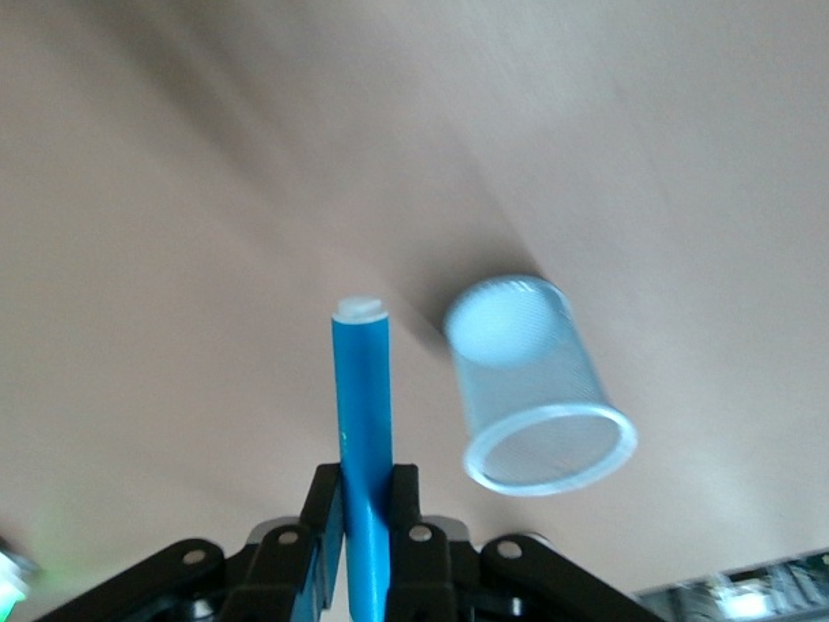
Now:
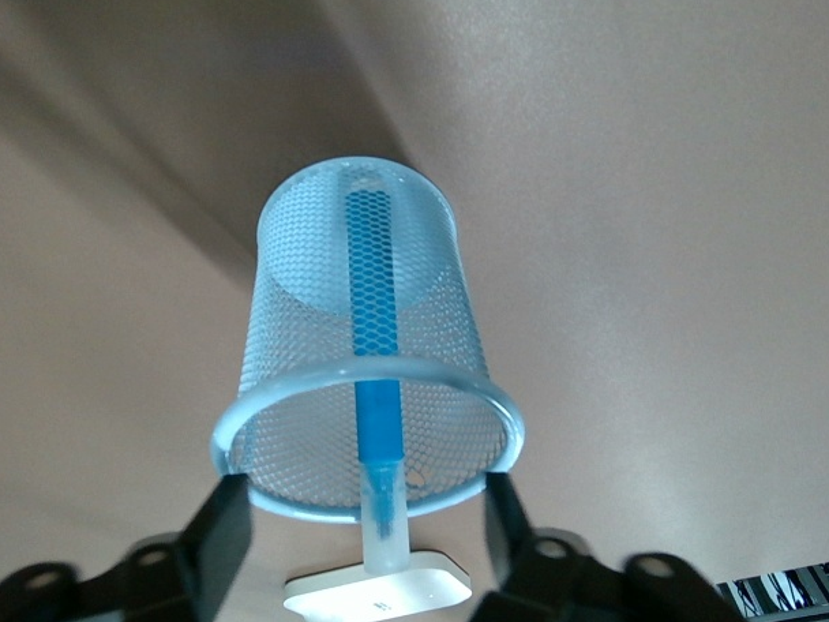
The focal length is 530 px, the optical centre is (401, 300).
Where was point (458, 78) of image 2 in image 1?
[573, 233]
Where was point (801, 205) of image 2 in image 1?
[790, 277]
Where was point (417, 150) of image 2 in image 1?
[547, 270]
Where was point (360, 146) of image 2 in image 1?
[514, 271]
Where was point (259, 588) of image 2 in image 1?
hidden
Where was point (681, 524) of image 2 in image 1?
[736, 504]
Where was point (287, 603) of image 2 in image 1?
hidden
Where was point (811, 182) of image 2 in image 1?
[795, 264]
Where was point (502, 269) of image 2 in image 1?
[595, 329]
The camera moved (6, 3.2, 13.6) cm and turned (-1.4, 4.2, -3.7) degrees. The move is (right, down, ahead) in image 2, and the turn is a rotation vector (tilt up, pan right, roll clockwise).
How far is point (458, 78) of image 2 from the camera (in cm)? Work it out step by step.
In image 1: (573, 233)
Lens distortion: small
Without the rotation = (573, 233) rotated by (1.4, -4.2, 3.7) degrees = (536, 231)
Disparity in y = 231 - 78 = 153 px
Pixels from centre = 231 - 300 = -69 px
Depth = (focal length * move down - pixels from centre * move ahead) / disparity = (530 * 3.2 - (-69) * 13.6) / 153 = (1696 - (-938.4)) / 153 = 2634.4 / 153 = 17.2 cm
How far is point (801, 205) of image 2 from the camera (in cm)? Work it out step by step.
In image 1: (790, 277)
Lens distortion: small
Without the rotation = (790, 277) rotated by (1.4, -4.2, 3.7) degrees = (734, 288)
Disparity in y = 288 - 205 = 83 px
Pixels from centre = 288 - 300 = -12 px
Depth = (focal length * move down - pixels from centre * move ahead) / disparity = (530 * 3.2 - (-12) * 13.6) / 83 = (1696 - (-163.2)) / 83 = 1859.2 / 83 = 22.4 cm
